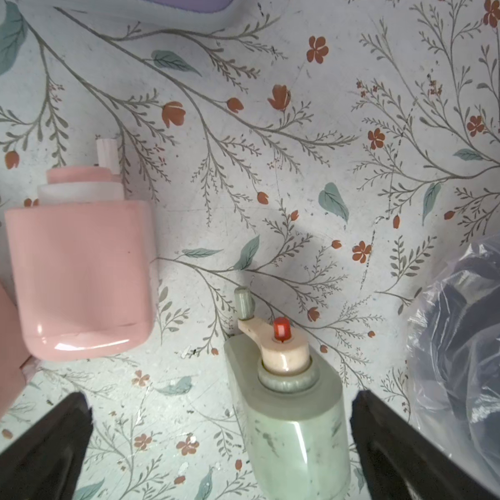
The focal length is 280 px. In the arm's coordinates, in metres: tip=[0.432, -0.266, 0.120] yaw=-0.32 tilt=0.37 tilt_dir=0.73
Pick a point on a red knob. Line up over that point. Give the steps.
Red knob: pixel (278, 336)
Where the gripper would land: (198, 297)
Offset right in the image ~ 0.038 m
Offset up in the image ~ -0.003 m
Image right, in the arm's axes = (cos(yaw), sin(yaw)) = (cos(-0.32), sin(-0.32)) = (0.949, -0.315)
Image up, in the arm's axes = (-sin(yaw), cos(yaw)) = (0.315, 0.949)
Move = offset right * image right + offset up * image up = 0.038 * (0.949, -0.315) + (-0.003) * (0.315, 0.949) = (0.035, -0.015) m
New position = tip + move = (0.432, -0.266) + (0.035, -0.015) = (0.467, -0.281) m
Distance to move = sqrt(0.035**2 + (-0.015)**2) = 0.038 m
Lined up to begin with (within 0.02 m)? 0.038 >= 0.02, so no
